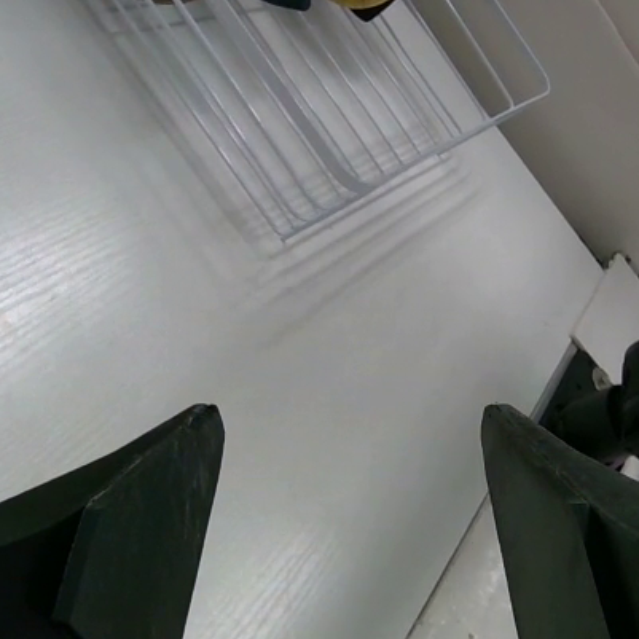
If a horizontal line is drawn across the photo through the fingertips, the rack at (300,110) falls above it.
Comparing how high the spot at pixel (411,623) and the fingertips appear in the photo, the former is lower.
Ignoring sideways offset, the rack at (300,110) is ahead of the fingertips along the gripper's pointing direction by 25.9 cm.
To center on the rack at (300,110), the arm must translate left.
